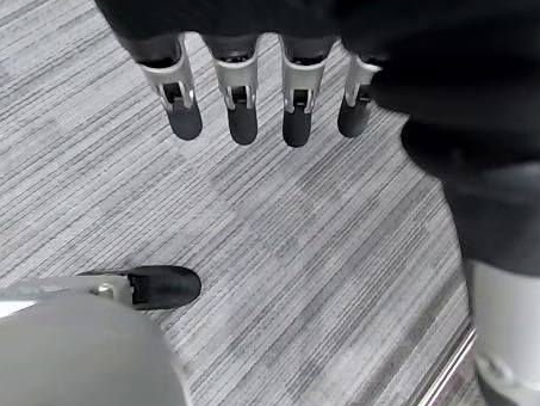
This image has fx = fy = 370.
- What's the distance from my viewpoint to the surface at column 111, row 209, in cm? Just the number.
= 60.4
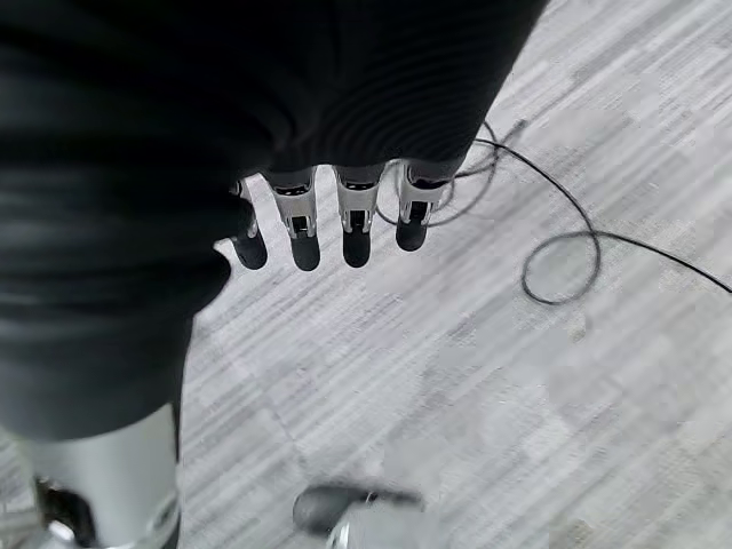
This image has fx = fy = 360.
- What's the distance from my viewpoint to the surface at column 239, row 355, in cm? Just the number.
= 65.3
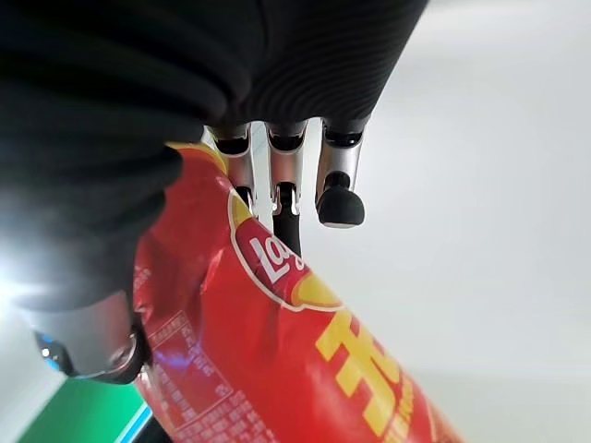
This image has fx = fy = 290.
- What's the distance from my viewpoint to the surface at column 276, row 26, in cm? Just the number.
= 5.3
